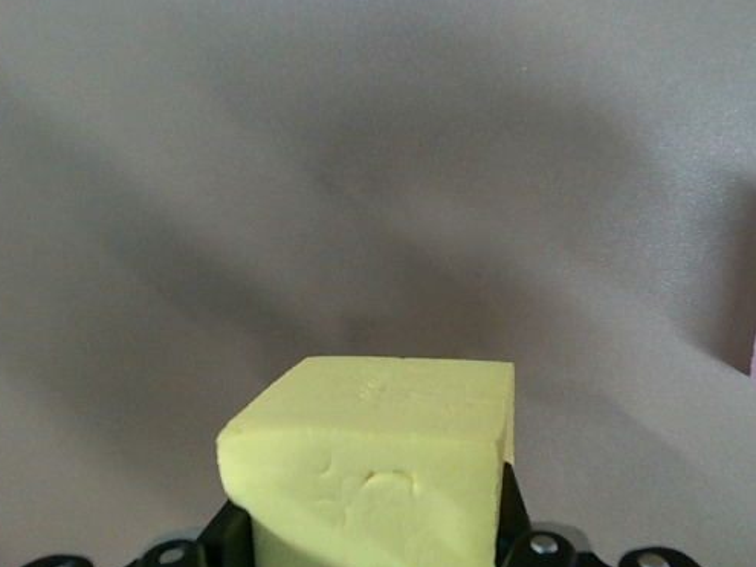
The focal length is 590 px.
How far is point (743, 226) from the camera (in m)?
0.19
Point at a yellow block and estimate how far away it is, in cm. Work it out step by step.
Location: (361, 463)
Endpoints: (229, 496), (498, 496)
Apparent size = 498 - 229 = 269 px
Real size ~ 5.6 cm
Depth = focal length * real size / apparent size = 590 * 5.6 / 269 = 12.3 cm
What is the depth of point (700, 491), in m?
0.21
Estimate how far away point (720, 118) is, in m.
0.18
